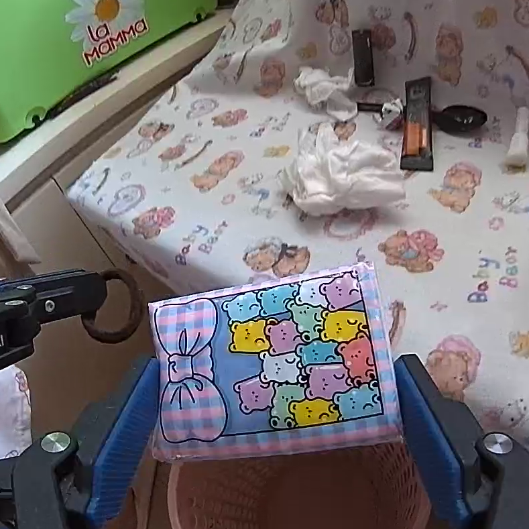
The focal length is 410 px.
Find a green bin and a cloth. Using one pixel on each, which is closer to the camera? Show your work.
Green bin: pixel (22, 2), depth ≈ 31.9 cm
Cloth: pixel (331, 174), depth ≈ 22.7 cm
Comparison: 22.7 < 31.9
Answer: cloth
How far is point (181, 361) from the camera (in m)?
0.115
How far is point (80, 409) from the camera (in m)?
0.546
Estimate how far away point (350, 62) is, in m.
0.321
